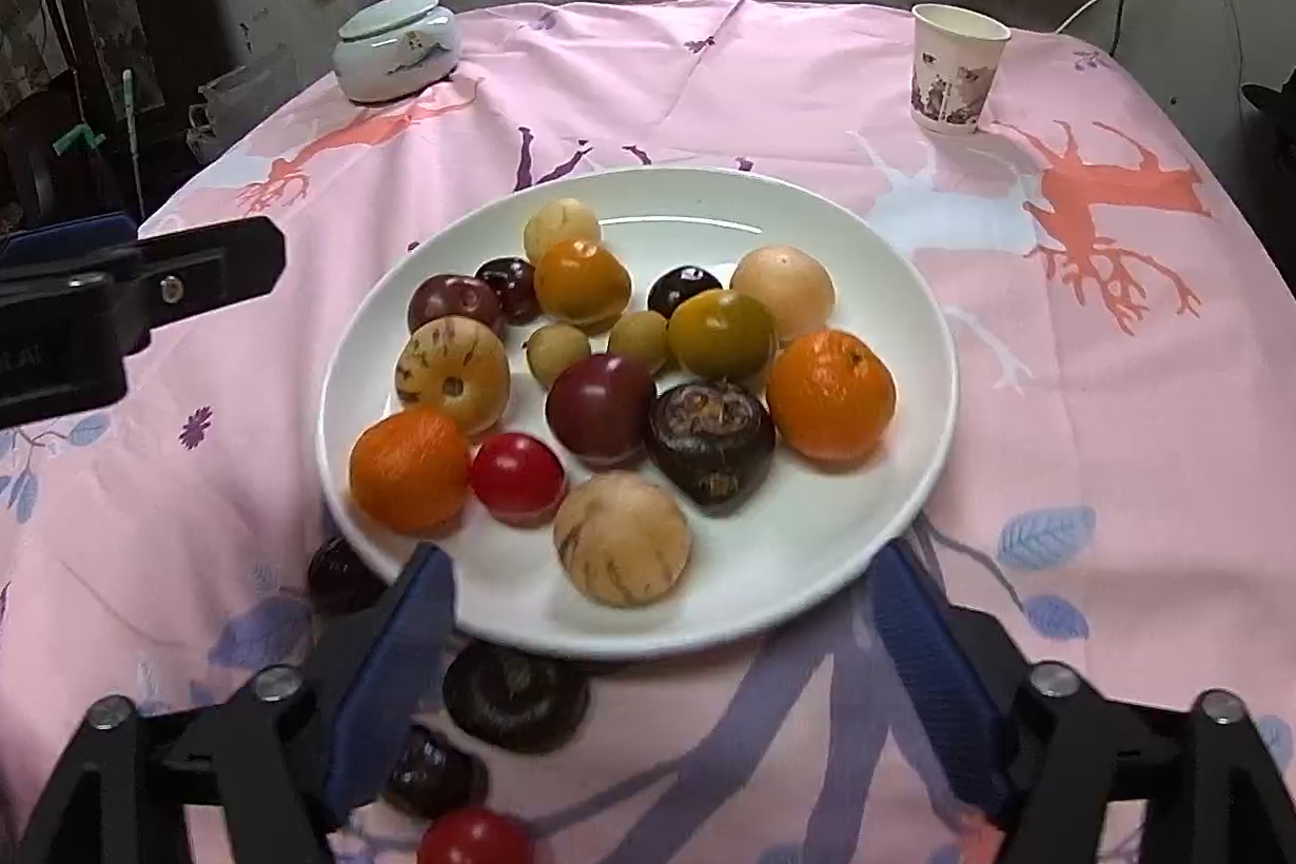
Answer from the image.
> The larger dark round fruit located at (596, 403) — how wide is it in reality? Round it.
I'd estimate 4 centimetres.
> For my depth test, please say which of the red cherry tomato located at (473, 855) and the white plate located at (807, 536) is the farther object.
My answer is the white plate.
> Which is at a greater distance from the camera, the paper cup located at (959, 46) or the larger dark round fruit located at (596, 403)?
The paper cup is the more distant one.
